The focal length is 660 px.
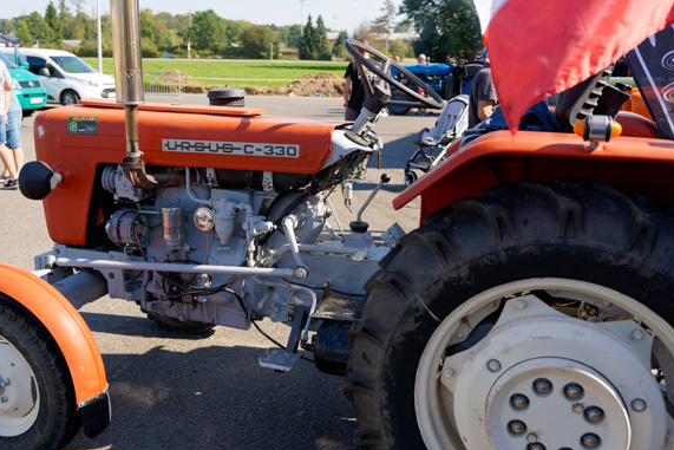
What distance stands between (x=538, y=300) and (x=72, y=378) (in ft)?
5.62

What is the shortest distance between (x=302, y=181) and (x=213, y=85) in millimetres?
28284

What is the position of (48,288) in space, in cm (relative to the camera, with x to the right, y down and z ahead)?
(-116, 26, 259)

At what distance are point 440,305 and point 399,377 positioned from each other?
264 mm

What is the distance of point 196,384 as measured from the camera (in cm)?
332

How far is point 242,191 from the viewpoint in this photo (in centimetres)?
296

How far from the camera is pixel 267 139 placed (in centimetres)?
278

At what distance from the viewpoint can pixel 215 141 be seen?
2.82 meters

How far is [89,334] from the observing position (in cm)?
259

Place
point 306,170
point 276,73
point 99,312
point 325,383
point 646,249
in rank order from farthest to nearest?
point 276,73, point 99,312, point 325,383, point 306,170, point 646,249

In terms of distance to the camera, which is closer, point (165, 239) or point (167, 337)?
point (165, 239)

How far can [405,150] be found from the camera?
37.5ft

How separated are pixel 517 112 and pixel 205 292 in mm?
1713

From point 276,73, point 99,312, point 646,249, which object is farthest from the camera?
point 276,73

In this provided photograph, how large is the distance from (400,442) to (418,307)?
434mm

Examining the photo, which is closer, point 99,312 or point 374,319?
point 374,319

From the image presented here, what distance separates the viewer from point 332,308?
2899mm

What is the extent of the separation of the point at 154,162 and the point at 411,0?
50.2 meters

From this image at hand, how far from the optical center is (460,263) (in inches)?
75.7

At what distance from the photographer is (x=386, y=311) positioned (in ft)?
6.63

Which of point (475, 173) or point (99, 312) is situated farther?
point (99, 312)

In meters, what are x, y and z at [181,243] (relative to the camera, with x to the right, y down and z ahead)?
(-0.73, 0.09, 3.04)

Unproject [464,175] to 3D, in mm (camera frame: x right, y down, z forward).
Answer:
(431, -169, 2241)
